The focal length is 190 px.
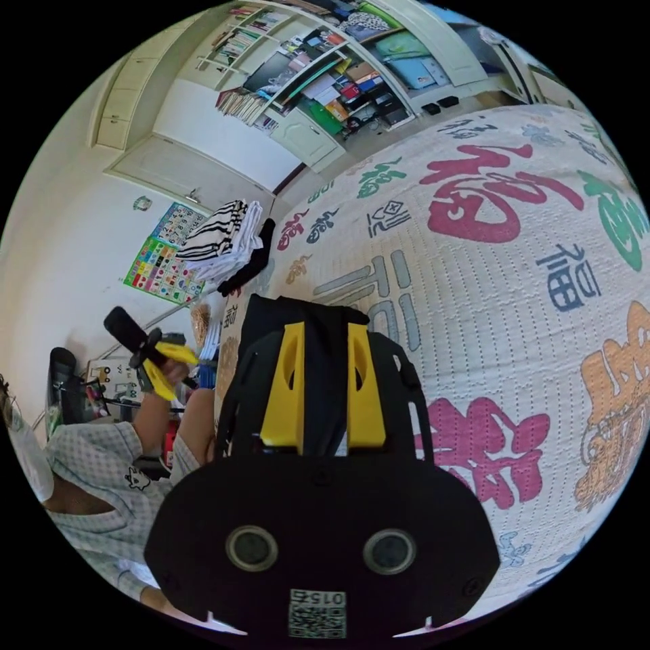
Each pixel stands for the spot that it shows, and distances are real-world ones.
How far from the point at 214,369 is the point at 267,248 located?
96.2cm

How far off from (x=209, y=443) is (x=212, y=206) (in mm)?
2002

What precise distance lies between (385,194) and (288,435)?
1.025ft

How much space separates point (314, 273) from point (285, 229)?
0.776ft

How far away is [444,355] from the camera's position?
14.1cm

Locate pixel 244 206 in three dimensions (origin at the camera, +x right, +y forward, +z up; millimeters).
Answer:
(-214, 412, 319)

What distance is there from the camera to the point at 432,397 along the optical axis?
5.44 inches

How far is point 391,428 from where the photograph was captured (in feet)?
0.203

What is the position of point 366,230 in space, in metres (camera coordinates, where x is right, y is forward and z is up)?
(0.057, 0.242, 0.136)

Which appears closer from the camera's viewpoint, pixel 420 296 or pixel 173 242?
pixel 420 296

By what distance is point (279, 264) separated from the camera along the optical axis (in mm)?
405

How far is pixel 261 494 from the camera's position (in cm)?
3.8

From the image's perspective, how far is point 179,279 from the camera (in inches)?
47.68

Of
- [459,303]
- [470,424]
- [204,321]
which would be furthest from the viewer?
[204,321]

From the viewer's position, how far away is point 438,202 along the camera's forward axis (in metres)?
0.173

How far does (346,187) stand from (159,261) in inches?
61.70

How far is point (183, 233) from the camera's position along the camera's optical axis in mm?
1241

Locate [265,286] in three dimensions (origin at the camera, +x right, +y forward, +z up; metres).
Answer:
(-0.140, 0.426, 0.098)

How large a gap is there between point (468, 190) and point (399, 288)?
153 millimetres

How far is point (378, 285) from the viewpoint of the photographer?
0.676ft

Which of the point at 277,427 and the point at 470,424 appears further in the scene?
the point at 470,424

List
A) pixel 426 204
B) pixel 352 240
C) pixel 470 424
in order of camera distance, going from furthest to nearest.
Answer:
1. pixel 352 240
2. pixel 426 204
3. pixel 470 424

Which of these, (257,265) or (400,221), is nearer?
(400,221)
